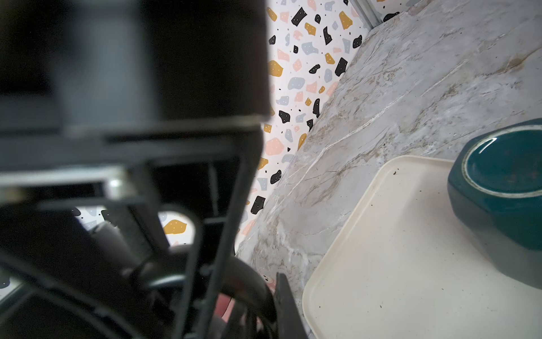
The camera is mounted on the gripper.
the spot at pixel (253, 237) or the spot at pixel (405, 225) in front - the spot at pixel (405, 225)
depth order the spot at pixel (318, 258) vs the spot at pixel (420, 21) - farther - the spot at pixel (420, 21)
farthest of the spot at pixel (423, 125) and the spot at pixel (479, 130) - the spot at pixel (423, 125)
